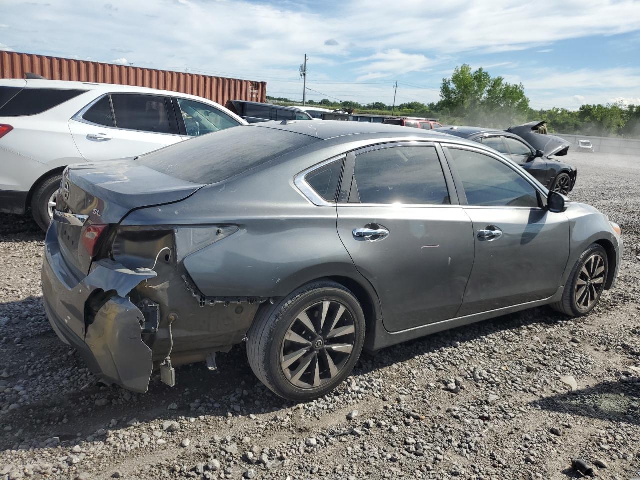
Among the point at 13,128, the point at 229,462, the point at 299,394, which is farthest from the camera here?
the point at 13,128

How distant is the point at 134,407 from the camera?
9.95 ft

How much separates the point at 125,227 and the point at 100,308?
0.43 meters

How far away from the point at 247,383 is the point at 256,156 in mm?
1442

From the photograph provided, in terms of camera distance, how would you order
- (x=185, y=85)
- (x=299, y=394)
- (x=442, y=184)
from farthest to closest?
(x=185, y=85) > (x=442, y=184) > (x=299, y=394)

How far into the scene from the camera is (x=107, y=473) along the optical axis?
2.50 m

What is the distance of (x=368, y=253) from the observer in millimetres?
3174

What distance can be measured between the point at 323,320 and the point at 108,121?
4688mm

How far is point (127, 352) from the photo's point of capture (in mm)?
2580

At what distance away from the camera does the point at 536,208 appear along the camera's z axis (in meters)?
4.26

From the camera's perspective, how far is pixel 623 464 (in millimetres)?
2863

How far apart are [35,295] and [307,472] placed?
3109 mm

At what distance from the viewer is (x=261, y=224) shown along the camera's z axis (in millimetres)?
2830

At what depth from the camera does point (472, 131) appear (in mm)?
11430

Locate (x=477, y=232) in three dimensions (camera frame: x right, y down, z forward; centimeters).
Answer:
(113, -5, 374)

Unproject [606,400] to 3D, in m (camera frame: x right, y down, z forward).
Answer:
(1.93, 1.09, 3.53)

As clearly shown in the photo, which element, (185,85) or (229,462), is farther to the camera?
(185,85)

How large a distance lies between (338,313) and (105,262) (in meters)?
1.33

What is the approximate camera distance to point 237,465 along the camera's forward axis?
2627mm

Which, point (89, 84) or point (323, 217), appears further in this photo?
point (89, 84)

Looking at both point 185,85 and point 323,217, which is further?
point 185,85

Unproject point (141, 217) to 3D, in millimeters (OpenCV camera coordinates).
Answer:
(-888, -113, 2604)

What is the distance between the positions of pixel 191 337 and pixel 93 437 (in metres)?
0.74
